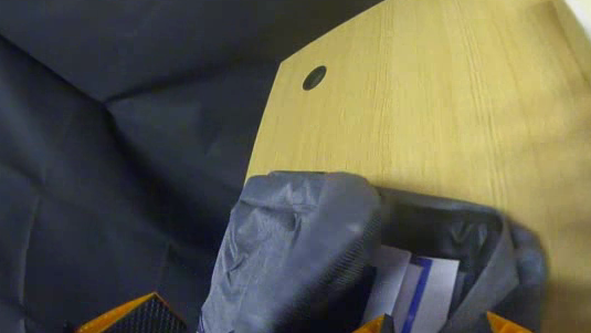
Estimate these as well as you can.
the spot at pixel (549,168)/the spot at pixel (578,326) farther from lens - The spot at pixel (549,168)
the spot at pixel (505,175) ↔ the spot at pixel (577,266) distance - 110 millimetres
the spot at pixel (116,166) depth estimate - 822 millimetres
distance between the spot at pixel (549,168) and the spot at pixel (578,326) - 144 millimetres
sensor-to-spot at pixel (562,326) distance - 162 millimetres
the spot at pixel (556,284) depth from viewpoint - 181 millimetres
the spot at pixel (577,266)/the spot at pixel (505,175) closer to camera - The spot at pixel (577,266)
distance between the spot at pixel (556,284) and the spot at pixel (562,326) - 36 millimetres
